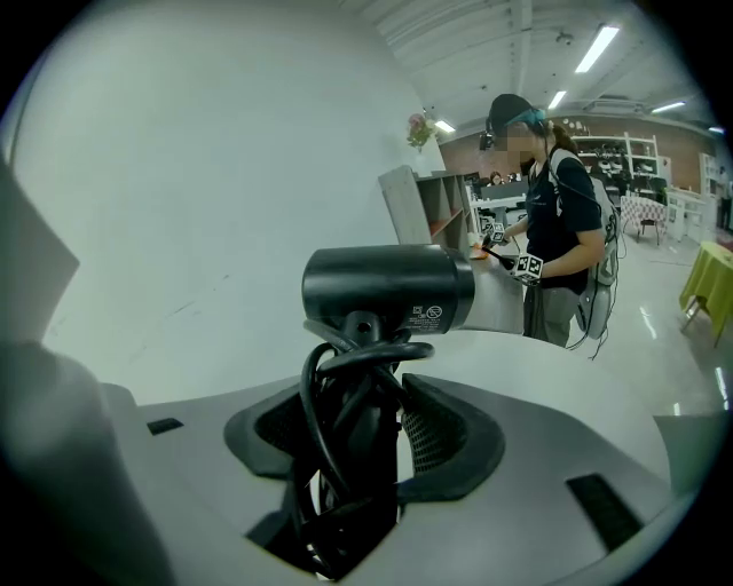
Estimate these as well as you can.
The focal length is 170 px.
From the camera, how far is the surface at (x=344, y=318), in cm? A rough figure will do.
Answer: Approximately 12 centimetres
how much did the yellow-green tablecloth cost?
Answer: can't tell from a photo
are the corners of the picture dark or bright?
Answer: dark, nearly black
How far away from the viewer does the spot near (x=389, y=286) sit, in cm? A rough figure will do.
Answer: Approximately 12 centimetres
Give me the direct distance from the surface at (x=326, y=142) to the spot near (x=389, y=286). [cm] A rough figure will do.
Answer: Approximately 54 centimetres
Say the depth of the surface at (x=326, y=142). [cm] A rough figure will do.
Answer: Approximately 41 centimetres
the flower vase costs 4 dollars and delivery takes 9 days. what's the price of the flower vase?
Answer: the flower vase costs 4 dollars.
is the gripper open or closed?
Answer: i can't tell, since the gripper's jaws aren't clearly visible here.
